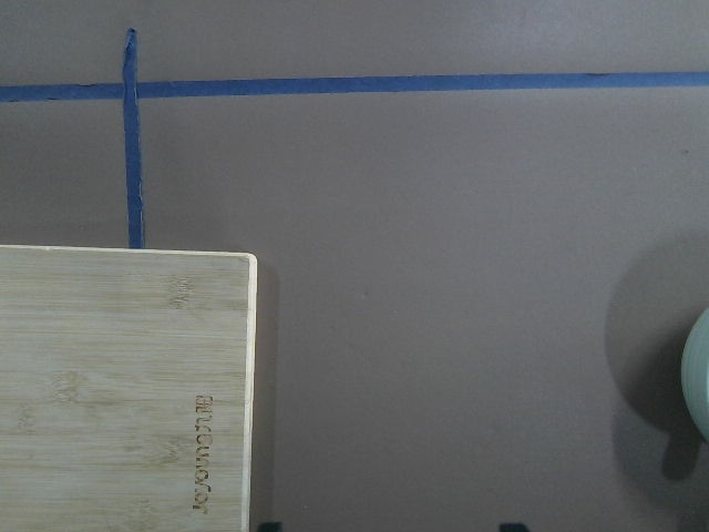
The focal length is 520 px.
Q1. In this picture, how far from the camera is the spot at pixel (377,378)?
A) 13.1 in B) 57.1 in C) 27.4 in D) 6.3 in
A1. A

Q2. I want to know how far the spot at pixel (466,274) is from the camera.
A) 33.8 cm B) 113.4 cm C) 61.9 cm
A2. A

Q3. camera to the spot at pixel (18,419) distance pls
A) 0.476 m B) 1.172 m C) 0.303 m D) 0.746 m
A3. C

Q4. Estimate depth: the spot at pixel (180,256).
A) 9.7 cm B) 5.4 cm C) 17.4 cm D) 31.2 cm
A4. D

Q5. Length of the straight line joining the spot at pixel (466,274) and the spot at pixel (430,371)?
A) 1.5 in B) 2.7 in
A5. B

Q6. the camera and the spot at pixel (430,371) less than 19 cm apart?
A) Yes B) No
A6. B

